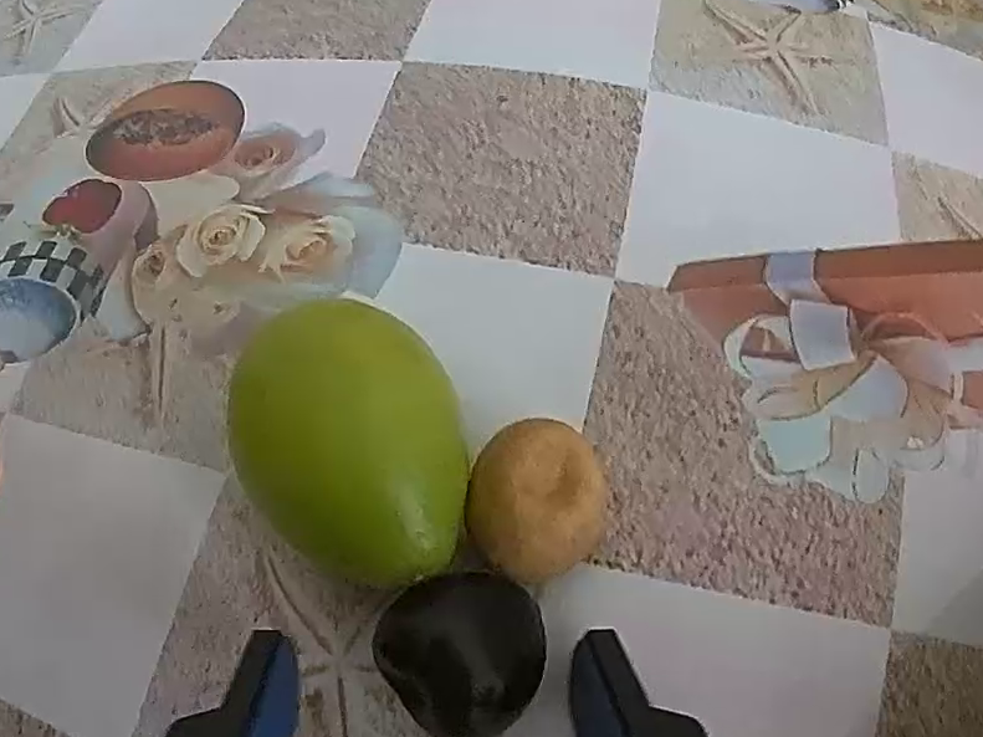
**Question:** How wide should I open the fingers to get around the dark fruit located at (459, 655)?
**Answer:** 1.0 in

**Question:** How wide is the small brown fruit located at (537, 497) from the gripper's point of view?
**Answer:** 0.9 in

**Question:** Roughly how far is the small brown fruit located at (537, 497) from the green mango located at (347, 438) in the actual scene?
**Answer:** 1.2 in

